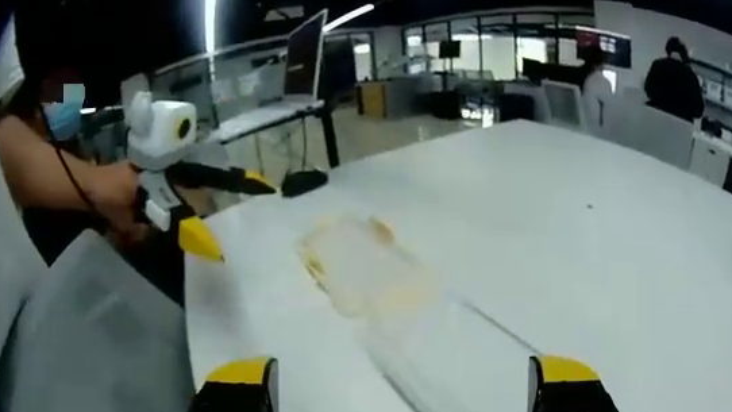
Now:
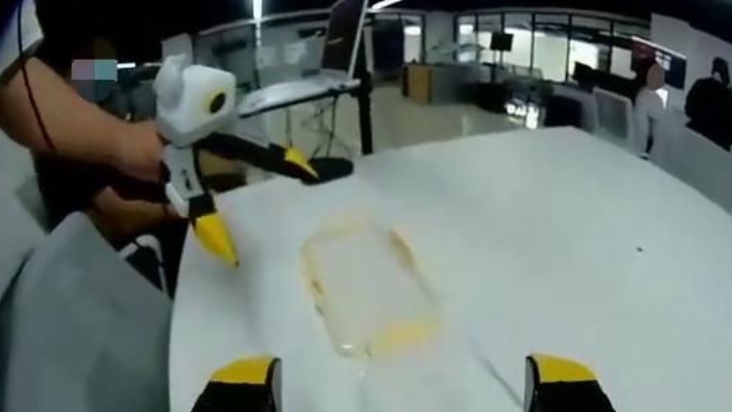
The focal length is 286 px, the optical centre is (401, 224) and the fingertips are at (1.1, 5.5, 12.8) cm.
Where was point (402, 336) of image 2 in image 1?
[396, 295]
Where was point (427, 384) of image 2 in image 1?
[424, 327]
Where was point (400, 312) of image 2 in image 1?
[392, 279]
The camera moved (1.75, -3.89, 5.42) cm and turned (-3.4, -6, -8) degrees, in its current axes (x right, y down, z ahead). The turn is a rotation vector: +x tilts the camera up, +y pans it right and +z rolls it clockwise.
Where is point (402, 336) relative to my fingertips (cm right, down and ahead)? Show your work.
Match in image 1: (396, 295)
Lens distortion: small
Without the rotation = (396, 295) rotated by (3.4, 6, 8) degrees = (417, 278)
Shift in y = 278 - 336 = -58 px
Pixels from centre = 278 - 224 = 54 px
Depth = (focal length · move down - pixels from centre · move ahead) / shift = (286 · (-3.89) - 54 · 5.42) / (-58) = (-1112.54 - 292.68) / (-58) = -1405.22 / (-58) = 24.2 cm
Right of the camera ≈ 0.1 cm
Down from the camera ≈ 9.9 cm
From the fingertips = (right, down, depth) - fingertips = (0.1, 9.9, 24.2) - (1.1, 5.5, 12.8) = (-1.0, 4.4, 11.4) cm
If I closed now, would that point be between the fingertips? no
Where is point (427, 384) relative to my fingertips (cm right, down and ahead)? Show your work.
Match in image 1: (424, 327)
Lens distortion: too large to triangulate
Depth by eye ≈ 19.6 cm
Right of the camera ≈ 2.0 cm
Down from the camera ≈ 12.3 cm
From the fingertips = (right, down, depth) - fingertips = (2.0, 12.3, 19.6) - (1.1, 5.5, 12.8) = (0.9, 6.8, 6.8) cm
If I closed now, would that point be between the fingertips? no
